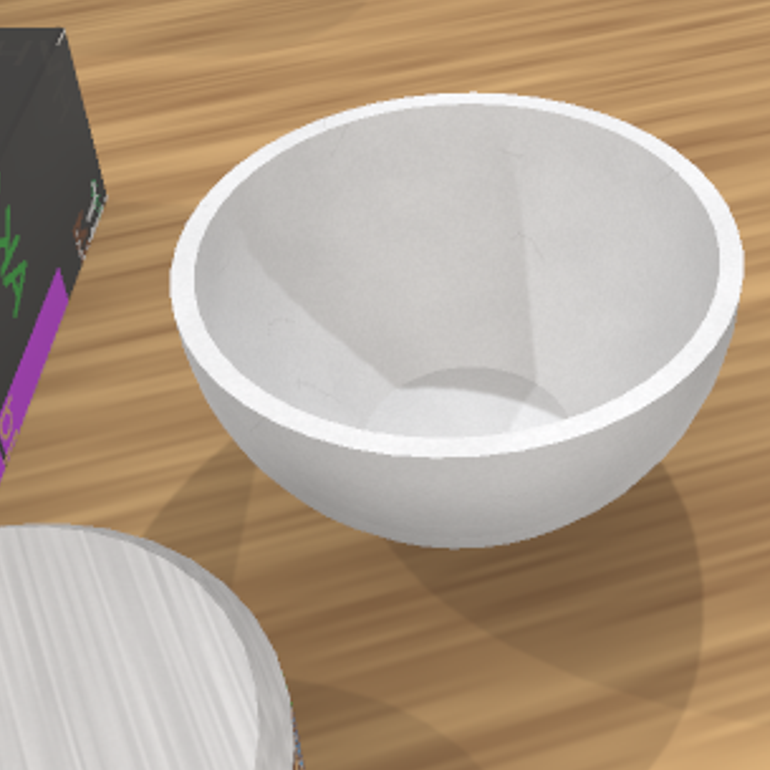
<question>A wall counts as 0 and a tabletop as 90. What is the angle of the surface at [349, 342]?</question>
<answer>41°</answer>
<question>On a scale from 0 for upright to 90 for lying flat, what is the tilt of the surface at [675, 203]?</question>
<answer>5°</answer>
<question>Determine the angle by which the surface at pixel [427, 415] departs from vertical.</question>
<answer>90°</answer>
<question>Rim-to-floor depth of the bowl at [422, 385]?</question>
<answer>46mm</answer>
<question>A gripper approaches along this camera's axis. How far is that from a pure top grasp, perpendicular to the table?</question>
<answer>46°</answer>
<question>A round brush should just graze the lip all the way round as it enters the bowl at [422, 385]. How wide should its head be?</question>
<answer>85mm</answer>
